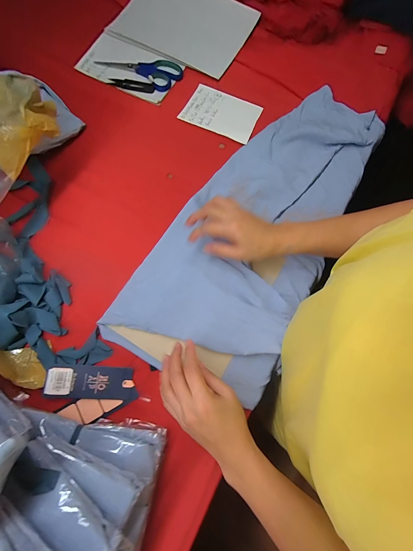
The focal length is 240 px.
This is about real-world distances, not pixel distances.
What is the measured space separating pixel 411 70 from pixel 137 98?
2.018 feet

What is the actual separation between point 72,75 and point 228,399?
66.8 centimetres

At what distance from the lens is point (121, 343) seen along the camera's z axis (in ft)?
1.24

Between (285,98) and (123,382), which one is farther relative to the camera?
(285,98)

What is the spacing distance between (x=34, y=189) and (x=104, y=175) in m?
0.12

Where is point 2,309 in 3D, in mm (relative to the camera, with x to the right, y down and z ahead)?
(-285, 47, 341)

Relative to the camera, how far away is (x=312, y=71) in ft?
1.76

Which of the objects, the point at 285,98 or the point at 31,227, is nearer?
the point at 31,227

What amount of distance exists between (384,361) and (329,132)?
0.45 metres

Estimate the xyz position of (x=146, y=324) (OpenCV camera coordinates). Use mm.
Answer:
(-93, 75, 377)

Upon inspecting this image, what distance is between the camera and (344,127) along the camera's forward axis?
477 mm

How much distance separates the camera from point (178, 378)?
29.4 centimetres

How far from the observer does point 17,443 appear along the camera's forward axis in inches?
7.86

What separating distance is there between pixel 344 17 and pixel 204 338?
0.73 meters

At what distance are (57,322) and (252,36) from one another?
72.7cm

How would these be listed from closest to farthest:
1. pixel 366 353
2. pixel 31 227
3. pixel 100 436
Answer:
pixel 366 353 → pixel 100 436 → pixel 31 227

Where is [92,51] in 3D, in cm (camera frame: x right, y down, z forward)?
(-24.6, -48.2, 52.7)

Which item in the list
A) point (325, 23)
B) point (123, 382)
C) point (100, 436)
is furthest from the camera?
point (325, 23)

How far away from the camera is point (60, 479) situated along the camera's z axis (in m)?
0.25

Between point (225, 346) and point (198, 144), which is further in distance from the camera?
point (198, 144)

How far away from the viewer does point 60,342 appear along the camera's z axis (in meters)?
0.38

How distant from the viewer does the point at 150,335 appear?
0.38 meters

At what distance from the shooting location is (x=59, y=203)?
0.44 m
